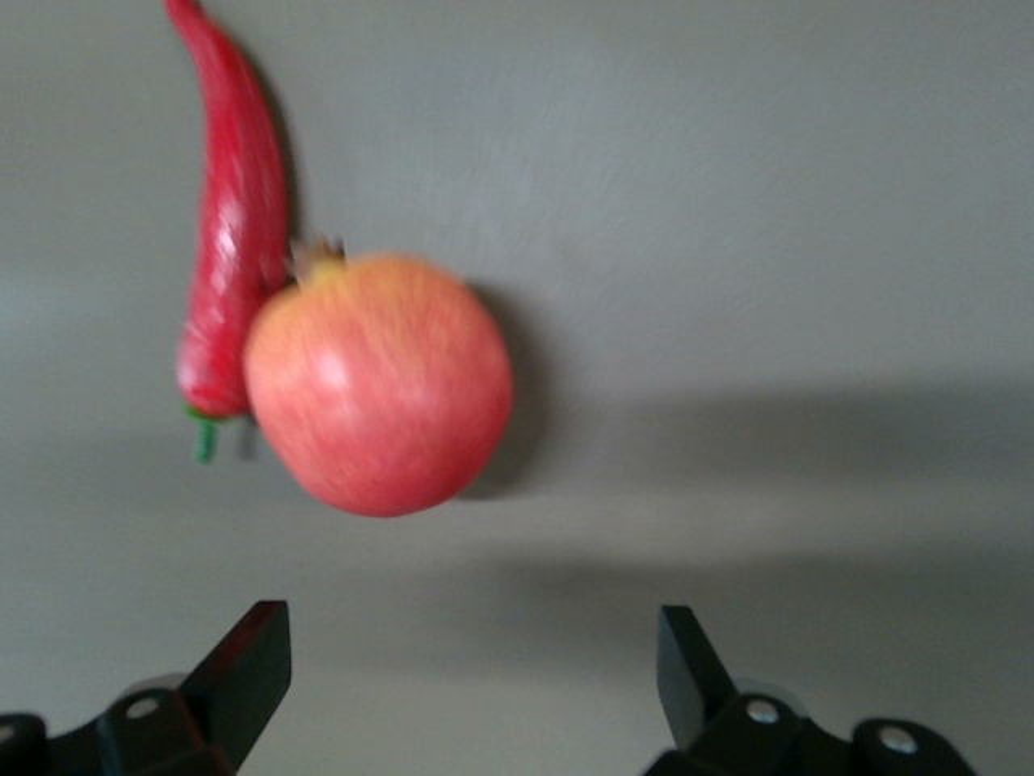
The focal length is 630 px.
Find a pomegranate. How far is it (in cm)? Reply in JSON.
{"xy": [378, 364], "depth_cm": 15.8}
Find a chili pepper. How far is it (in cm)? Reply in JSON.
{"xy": [243, 219], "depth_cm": 21.5}
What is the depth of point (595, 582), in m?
0.23
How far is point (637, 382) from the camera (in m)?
0.21
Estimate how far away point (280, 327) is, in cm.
16.5
